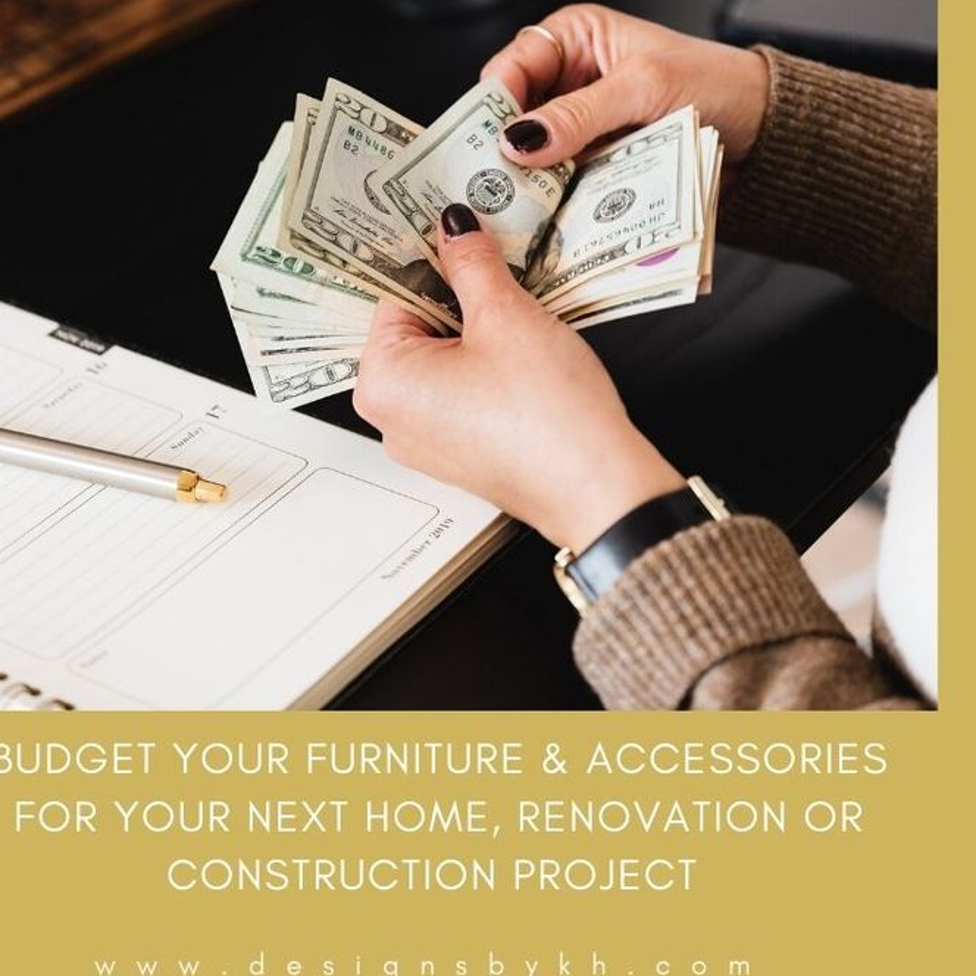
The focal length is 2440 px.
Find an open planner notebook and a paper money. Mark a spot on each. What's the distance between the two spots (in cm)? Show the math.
Open planner notebook: pixel (162, 557), depth ≈ 91.6 cm
Paper money: pixel (394, 206), depth ≈ 97.3 cm
Difference across the image ≈ 15.8 cm
Depth difference = 97.3 − 91.6 = 5.7 cm
Distance = √(difference across the image² + depth difference²) = √(15.8² + 5.7²) = 16.8 cm
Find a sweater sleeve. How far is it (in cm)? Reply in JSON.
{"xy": [726, 631], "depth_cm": 86.2}
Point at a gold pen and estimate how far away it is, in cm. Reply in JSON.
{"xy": [77, 462], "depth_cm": 94.8}
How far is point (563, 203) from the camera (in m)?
1.001
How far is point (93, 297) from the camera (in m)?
1.098
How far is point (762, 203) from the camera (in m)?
1.092
